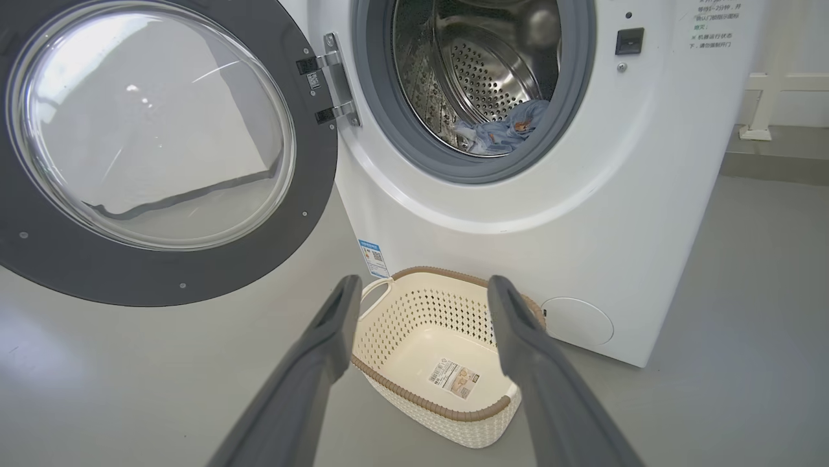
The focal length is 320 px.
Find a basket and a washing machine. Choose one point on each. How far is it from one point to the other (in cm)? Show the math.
Basket: pixel (424, 355), depth ≈ 57.9 cm
Washing machine: pixel (513, 122), depth ≈ 55.0 cm
Gap in the image plane ≈ 44.3 cm
Depth gap = 57.9 − 55.0 = 2.9 cm
Straight-line distance = √(gap in the image plane² + depth gap²) = √(44.3² + 2.9²) = 44.4 cm
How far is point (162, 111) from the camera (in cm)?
35.8
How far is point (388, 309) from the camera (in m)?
0.577
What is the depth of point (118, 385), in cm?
66.9
